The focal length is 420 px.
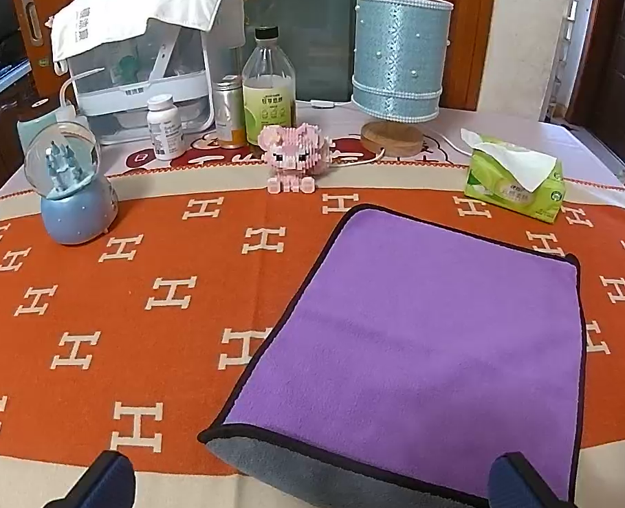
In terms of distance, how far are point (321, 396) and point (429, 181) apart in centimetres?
37.1

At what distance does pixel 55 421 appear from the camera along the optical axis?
302 millimetres

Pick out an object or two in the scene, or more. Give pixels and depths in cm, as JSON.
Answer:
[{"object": "grey underside", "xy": [378, 498], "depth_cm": 24.7}]

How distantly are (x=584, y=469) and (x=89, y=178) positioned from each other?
59.9cm

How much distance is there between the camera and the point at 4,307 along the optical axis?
407 mm

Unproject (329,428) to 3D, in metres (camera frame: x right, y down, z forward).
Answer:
(0.013, 0.131, 0.301)

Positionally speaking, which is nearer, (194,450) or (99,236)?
(194,450)

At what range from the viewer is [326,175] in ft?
1.91

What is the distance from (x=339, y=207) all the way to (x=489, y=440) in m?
0.33

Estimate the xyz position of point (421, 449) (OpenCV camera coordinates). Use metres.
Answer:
(0.084, 0.145, 0.287)

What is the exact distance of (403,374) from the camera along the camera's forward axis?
338 millimetres

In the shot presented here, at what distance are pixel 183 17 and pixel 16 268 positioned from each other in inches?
16.54

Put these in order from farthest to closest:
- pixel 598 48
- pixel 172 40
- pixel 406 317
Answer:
pixel 598 48 → pixel 172 40 → pixel 406 317

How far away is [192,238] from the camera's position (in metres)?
0.48

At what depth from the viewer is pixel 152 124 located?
0.59 metres

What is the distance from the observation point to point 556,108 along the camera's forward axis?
9.408 feet

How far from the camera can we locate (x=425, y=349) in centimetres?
35.8
